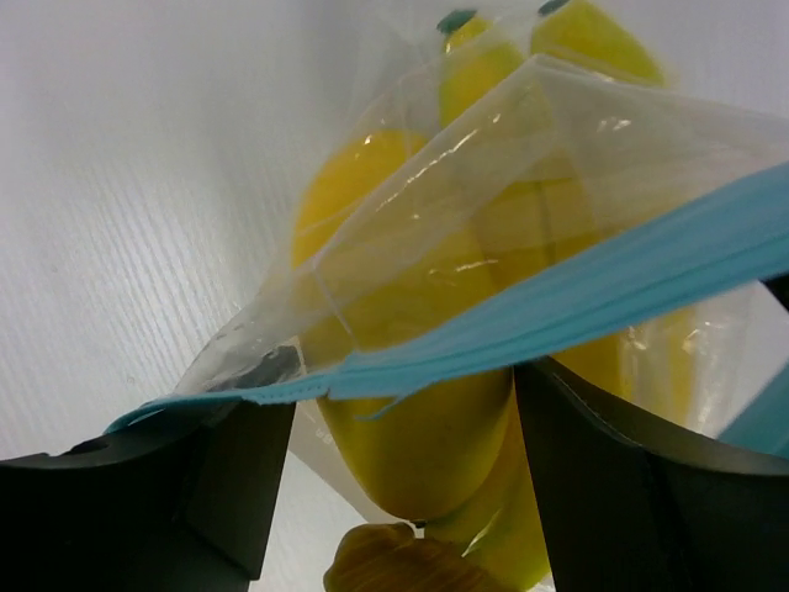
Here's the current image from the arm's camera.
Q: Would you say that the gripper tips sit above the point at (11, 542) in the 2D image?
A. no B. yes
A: B
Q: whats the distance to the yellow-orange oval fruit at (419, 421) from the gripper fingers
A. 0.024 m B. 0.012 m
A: A
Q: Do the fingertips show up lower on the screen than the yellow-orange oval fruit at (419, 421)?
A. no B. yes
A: A
